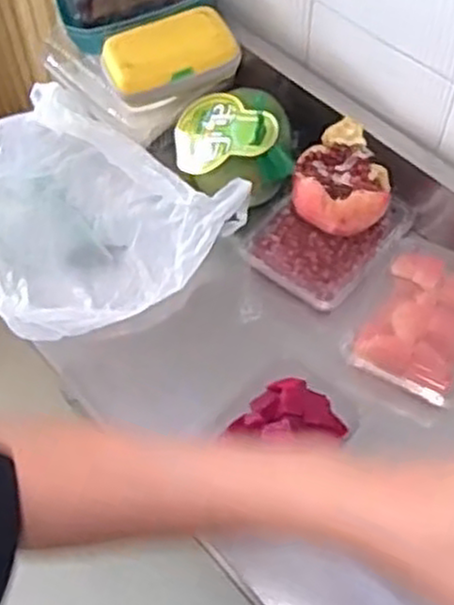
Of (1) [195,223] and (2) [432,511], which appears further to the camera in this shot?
(1) [195,223]

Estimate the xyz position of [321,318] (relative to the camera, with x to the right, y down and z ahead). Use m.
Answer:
(0.105, 0.018, 0.858)

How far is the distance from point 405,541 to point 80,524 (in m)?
0.166

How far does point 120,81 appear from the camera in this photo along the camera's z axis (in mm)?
859

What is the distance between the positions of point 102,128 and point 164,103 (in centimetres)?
8.1

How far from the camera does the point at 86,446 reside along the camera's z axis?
16.71 inches

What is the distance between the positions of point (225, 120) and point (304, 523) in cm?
56.1

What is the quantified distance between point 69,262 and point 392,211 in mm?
386

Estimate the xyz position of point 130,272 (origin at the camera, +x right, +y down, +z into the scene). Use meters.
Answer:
(-0.115, -0.035, 0.881)

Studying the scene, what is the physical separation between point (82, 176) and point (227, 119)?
8.82 inches

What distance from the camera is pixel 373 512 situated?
0.370 m

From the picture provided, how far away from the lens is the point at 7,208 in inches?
36.03

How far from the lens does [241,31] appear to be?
1006 mm

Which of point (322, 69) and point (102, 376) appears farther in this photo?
point (322, 69)

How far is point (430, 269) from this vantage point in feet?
2.721

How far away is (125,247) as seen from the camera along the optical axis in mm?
903

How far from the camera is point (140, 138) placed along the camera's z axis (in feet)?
3.027

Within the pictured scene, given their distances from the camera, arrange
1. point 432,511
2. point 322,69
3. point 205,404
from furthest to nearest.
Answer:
point 322,69, point 205,404, point 432,511

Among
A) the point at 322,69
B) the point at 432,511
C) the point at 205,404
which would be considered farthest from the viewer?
the point at 322,69

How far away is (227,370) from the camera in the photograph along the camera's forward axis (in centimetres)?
80.9

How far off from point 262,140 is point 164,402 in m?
0.297

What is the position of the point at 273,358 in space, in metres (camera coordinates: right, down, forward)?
(0.047, 0.059, 0.806)
